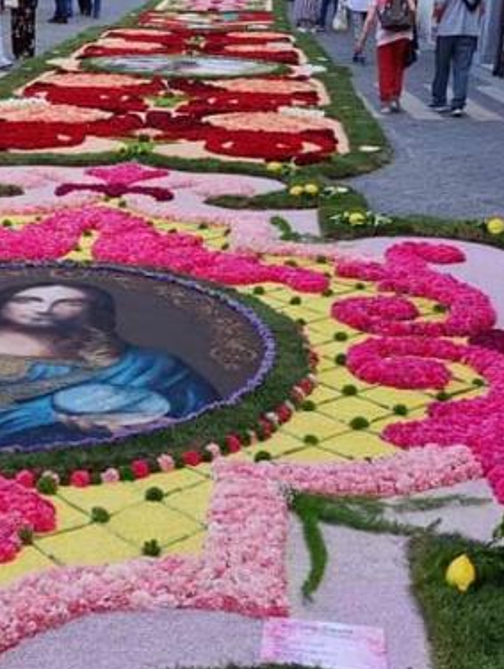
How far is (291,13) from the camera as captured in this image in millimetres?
29197

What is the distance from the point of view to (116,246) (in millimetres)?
7631

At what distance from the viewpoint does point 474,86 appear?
18044mm

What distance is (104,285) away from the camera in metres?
6.78

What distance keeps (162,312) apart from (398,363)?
1.29 metres

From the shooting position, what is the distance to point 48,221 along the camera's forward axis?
27.3 ft

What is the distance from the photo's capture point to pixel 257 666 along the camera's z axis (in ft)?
11.6

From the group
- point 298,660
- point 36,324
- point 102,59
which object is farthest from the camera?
point 102,59

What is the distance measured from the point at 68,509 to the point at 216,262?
10.9 ft

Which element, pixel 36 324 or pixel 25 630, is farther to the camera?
pixel 36 324

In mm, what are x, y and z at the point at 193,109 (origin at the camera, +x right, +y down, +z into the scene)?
(-698, -2622, 14035)

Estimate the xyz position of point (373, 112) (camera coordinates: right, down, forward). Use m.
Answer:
(1.44, -2.68, 14.85)

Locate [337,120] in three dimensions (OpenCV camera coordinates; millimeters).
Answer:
(950, -2438, 13907)

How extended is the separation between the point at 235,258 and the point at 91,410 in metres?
2.74

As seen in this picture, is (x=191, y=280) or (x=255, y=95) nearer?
(x=191, y=280)

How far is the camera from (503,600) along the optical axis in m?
3.90

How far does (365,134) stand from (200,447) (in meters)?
8.50

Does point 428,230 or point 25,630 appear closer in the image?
point 25,630

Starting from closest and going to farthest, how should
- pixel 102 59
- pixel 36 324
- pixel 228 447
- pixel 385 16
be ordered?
pixel 228 447 → pixel 36 324 → pixel 385 16 → pixel 102 59

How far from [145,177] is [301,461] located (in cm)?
567

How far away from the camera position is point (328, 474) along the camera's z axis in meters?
4.83

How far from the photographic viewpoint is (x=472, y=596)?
3.93 metres

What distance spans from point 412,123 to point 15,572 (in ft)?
36.5
